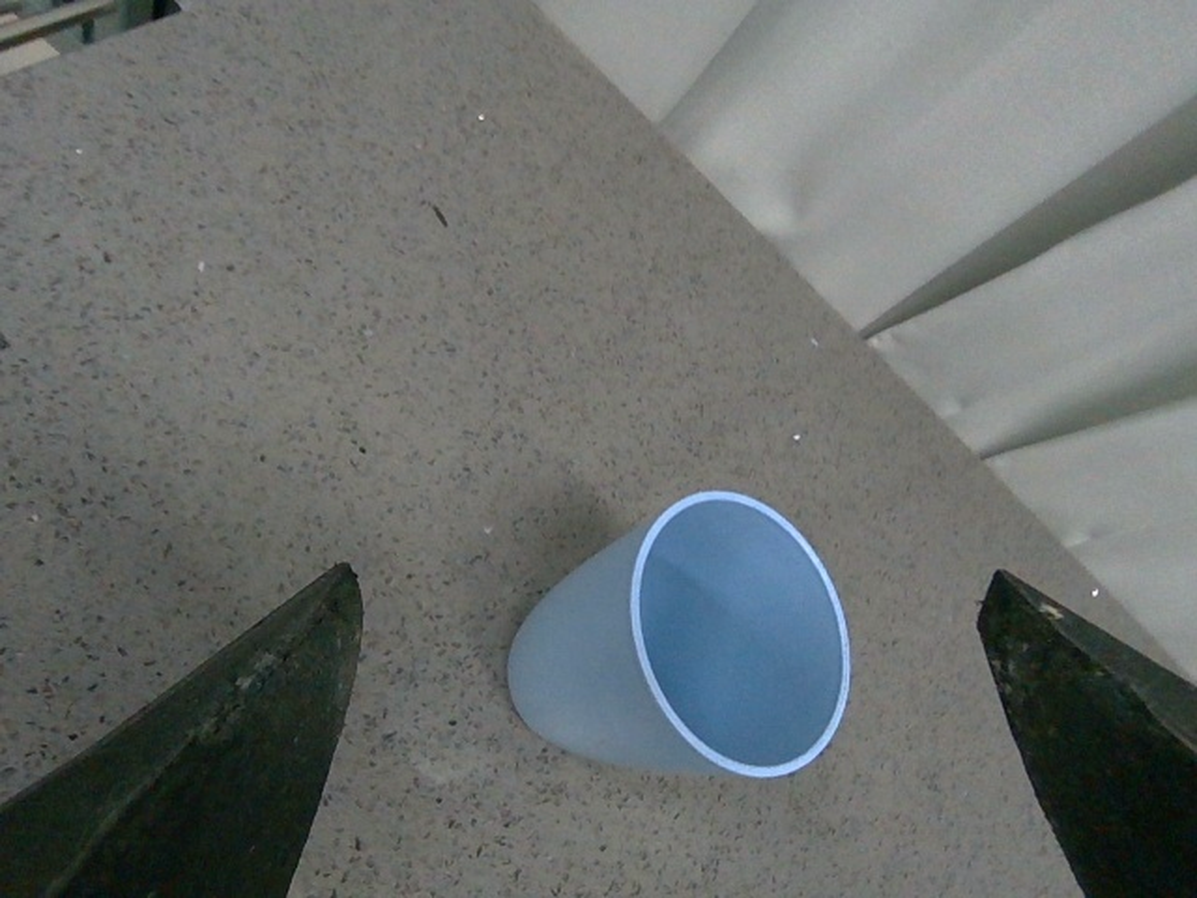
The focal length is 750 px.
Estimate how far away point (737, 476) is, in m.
0.375
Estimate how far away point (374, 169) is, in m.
0.325
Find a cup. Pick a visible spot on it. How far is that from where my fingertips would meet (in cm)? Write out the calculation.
Where the fingertips would meet: at (673, 595), depth: about 10.2 cm
Cup: at (687, 653), depth: about 26.9 cm
Ahead = object depth - fingertip depth = 26.9 - 10.2 = 16.7 cm
Right of the fingertips: about 2.2 cm
Down from the fingertips: about 5.1 cm
Straight-line distance = sqrt(ahead^2 + right^2 + down^2) = sqrt(16.7^2 + 2.2^2 + 5.1^2) = 17.6 cm
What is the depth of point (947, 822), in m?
0.369
